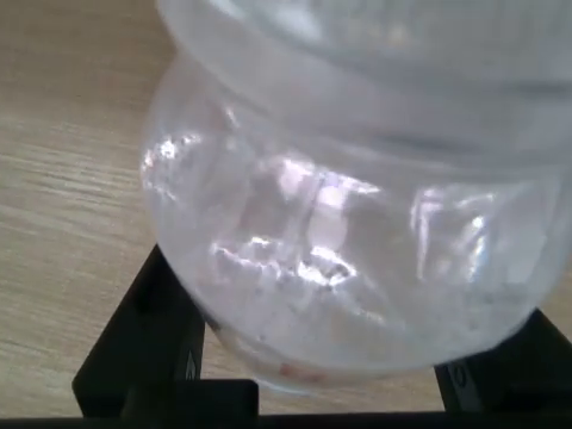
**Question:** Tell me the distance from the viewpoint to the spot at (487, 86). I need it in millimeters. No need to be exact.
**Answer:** 238

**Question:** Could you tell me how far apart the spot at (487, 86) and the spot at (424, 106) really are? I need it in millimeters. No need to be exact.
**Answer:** 45

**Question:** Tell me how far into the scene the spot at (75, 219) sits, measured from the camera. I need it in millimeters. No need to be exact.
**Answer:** 218

